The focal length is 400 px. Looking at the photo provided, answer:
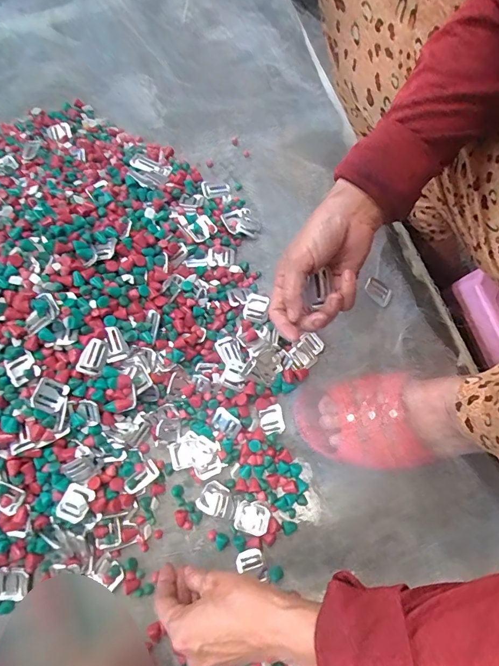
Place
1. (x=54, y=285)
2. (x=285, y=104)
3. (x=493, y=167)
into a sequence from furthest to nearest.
(x=285, y=104) > (x=54, y=285) > (x=493, y=167)

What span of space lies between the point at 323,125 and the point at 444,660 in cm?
62.9

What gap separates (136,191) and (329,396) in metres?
0.37

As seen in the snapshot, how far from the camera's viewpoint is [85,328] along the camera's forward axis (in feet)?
1.47

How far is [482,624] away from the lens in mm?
231

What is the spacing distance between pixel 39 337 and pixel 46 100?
42.9cm

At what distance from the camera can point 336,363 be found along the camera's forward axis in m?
0.48

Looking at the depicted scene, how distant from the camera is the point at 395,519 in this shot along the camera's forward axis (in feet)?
1.38

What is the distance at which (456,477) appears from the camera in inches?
16.46

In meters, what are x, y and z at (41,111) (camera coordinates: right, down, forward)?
(-0.320, -0.340, 0.610)

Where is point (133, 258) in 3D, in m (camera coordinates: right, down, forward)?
(-0.142, -0.091, 0.485)

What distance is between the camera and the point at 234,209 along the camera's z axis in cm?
56.4

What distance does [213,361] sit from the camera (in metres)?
0.49

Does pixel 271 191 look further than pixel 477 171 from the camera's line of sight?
Yes

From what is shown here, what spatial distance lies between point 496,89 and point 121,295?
0.41 metres

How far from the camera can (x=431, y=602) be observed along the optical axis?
0.834ft

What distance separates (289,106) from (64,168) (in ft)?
1.16

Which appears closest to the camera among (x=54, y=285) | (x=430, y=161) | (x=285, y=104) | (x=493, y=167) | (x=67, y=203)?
(x=430, y=161)

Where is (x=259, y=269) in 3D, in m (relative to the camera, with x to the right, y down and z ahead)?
(0.013, -0.086, 0.536)

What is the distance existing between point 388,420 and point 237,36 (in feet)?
2.11

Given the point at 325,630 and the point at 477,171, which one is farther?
the point at 477,171

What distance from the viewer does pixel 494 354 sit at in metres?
0.51

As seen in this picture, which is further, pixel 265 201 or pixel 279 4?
pixel 279 4
